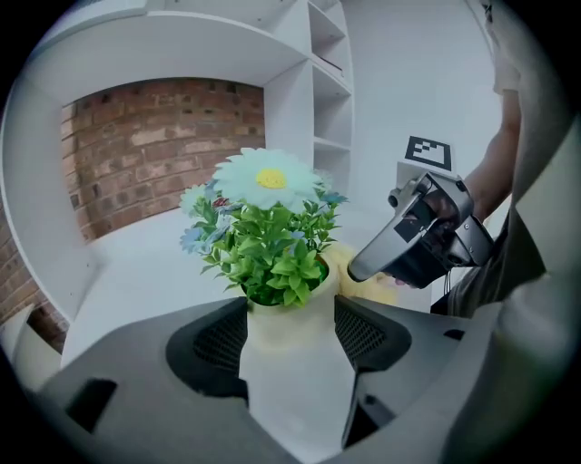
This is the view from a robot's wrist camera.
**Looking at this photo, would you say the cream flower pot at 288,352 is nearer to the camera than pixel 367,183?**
yes

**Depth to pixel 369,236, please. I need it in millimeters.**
around 358 millimeters

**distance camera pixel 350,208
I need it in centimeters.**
around 56.1 centimeters

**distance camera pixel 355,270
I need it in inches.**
around 5.1 inches

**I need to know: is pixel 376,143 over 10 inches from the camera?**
yes

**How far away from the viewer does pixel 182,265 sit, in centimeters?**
around 27.6 centimeters

